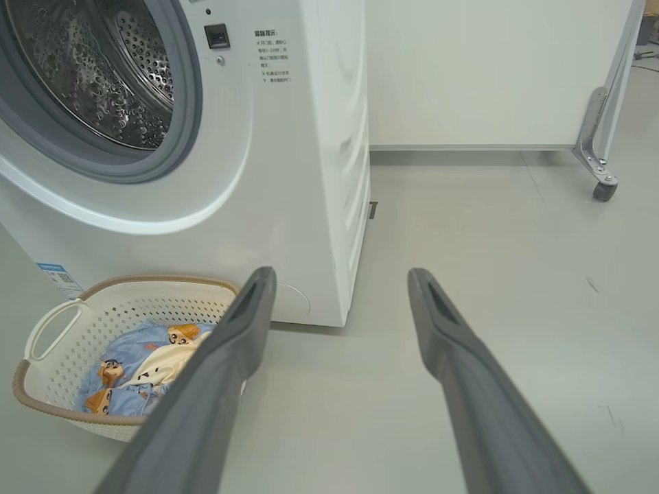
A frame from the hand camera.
- estimated depth of the basket at <117, 309>: 0.519 m
- measured distance pixel <619, 230> to the basket at <117, 309>: 0.968 m
- pixel <443, 185> minus pixel <126, 55> depth: 0.275 m
- nearest to cam (pixel <396, 385>|pixel <28, 272>): pixel <396, 385>
- spatial distance pixel <39, 203> to pixel <126, 55>: 0.327 m
- depth of pixel <619, 230>: 0.690 m
- d(pixel <28, 272>, pixel <467, 262>): 0.965 m
- pixel <467, 262> observed depth: 0.659 m
